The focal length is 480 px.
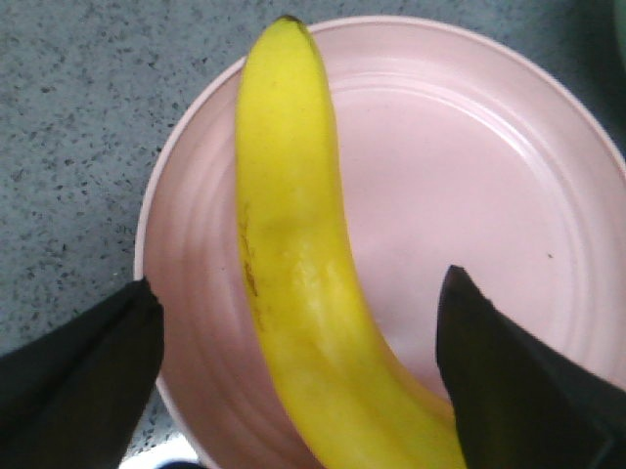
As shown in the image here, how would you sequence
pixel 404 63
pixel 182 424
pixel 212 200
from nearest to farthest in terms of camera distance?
1. pixel 182 424
2. pixel 212 200
3. pixel 404 63

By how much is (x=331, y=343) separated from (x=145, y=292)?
0.053 meters

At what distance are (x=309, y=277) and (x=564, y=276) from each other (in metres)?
0.117

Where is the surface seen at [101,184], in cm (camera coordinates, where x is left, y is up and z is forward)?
(8.3, 1.1, 18.9)

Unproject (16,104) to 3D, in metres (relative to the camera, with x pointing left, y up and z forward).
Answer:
(0.119, 0.044, 0.194)

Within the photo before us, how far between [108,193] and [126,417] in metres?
0.114

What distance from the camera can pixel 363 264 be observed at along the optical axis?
18.9 cm

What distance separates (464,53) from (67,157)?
16.6cm

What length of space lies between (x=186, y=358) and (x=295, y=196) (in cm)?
6.7

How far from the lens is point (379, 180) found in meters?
0.198

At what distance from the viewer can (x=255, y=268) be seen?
141mm

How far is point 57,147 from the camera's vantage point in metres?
0.191

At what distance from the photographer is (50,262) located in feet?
0.592

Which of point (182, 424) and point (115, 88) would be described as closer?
point (182, 424)

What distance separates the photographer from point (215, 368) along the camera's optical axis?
16.4cm

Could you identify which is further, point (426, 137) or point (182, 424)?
point (426, 137)

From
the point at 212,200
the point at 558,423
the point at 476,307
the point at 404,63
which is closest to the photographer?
the point at 558,423

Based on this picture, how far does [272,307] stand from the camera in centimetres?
13.6

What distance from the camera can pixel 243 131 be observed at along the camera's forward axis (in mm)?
154

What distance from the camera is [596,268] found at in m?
0.190

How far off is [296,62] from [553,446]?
0.413ft

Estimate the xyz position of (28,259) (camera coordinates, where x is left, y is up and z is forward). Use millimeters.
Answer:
(106, -17, 180)

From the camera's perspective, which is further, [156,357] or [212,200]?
[212,200]
